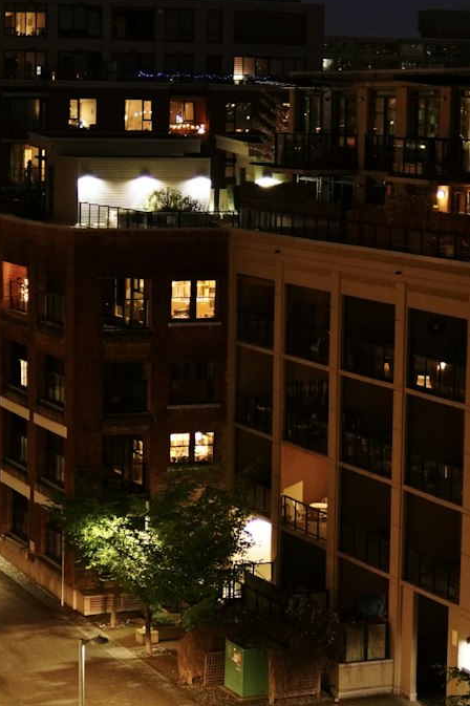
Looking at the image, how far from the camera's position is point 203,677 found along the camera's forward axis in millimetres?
56467

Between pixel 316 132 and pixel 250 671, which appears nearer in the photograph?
pixel 250 671

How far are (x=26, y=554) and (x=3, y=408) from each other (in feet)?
20.1

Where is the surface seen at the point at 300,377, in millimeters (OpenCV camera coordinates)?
(2211, 813, 62812)

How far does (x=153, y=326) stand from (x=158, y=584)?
11.0 metres

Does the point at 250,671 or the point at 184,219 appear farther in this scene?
the point at 184,219

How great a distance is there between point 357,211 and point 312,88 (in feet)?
31.2

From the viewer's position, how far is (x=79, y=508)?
2443 inches

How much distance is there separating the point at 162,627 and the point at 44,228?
15.5 metres

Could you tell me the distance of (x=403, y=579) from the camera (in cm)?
5507

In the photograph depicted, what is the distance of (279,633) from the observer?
181 feet

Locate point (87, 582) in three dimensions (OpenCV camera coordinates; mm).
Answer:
(-5098, 7953, 64594)

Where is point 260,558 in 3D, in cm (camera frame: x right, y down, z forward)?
(89, 719, 6495)

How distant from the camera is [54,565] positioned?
67.3m

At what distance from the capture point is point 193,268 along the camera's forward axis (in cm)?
6626

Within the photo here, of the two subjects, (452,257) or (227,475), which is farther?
(227,475)

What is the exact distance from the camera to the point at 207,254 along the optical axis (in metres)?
66.5

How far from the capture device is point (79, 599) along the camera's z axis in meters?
64.7

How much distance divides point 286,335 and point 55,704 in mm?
15585

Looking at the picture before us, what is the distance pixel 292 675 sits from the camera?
54.6m

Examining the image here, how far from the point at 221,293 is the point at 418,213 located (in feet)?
32.3
